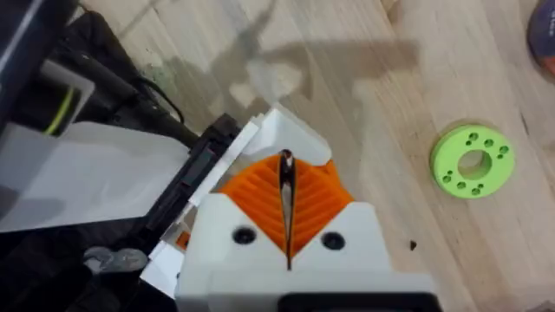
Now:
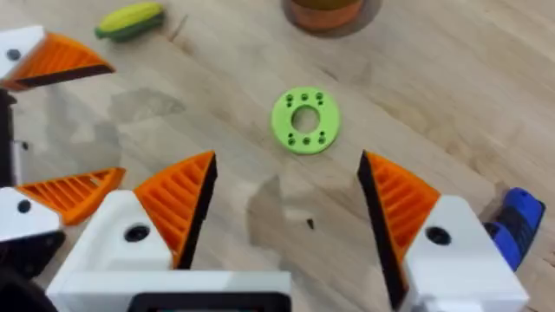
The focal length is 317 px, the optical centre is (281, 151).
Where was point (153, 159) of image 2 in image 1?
hidden
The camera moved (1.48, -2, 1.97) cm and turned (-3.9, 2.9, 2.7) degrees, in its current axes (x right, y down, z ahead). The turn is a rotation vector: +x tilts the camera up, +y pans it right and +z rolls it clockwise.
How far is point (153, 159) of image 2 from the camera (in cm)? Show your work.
In image 1: hidden, so can't triangulate
Estimated depth ~ 38.8 cm
